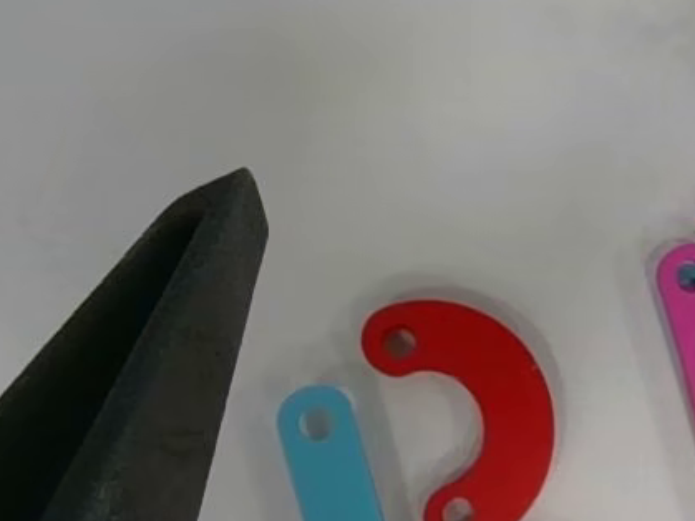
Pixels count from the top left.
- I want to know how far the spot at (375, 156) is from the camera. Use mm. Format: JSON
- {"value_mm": 320}
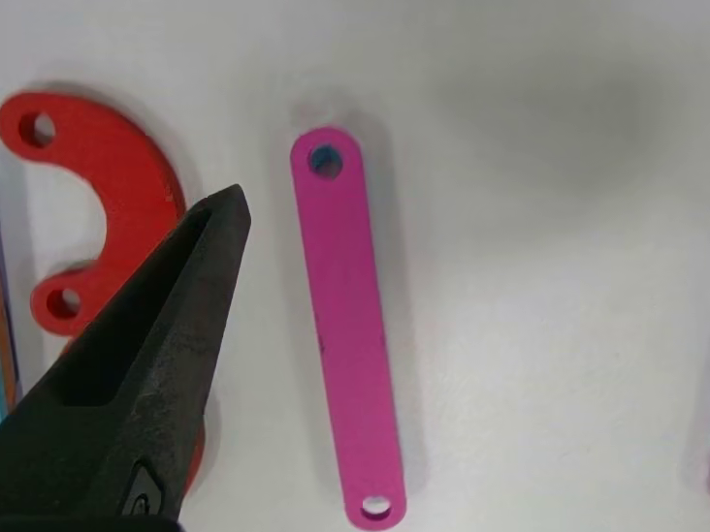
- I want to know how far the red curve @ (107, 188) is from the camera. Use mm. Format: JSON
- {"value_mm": 186}
